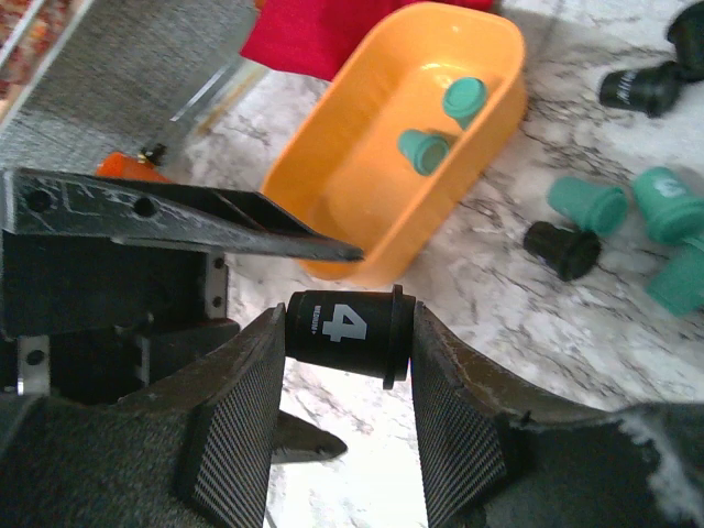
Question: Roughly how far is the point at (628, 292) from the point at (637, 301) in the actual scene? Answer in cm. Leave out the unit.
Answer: 0.8

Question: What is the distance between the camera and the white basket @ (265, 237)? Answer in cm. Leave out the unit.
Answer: can't see any white basket

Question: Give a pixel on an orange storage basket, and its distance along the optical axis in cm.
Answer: (364, 187), 42.5cm

